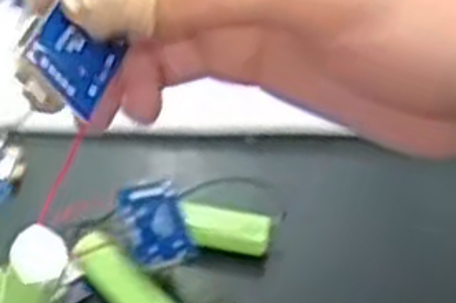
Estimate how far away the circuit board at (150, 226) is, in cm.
36.6
